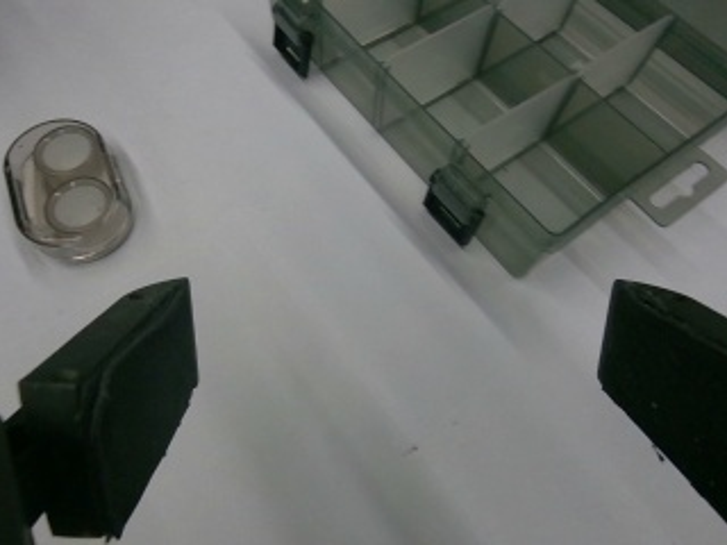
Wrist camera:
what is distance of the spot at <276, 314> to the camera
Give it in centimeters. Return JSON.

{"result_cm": 19.7}

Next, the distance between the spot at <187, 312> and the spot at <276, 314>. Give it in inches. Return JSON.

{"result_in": 4.4}

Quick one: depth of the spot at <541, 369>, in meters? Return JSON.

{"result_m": 0.194}

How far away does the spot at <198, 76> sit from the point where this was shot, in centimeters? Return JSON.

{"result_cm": 24.6}

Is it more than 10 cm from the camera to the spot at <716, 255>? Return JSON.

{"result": true}

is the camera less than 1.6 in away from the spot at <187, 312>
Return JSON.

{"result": false}

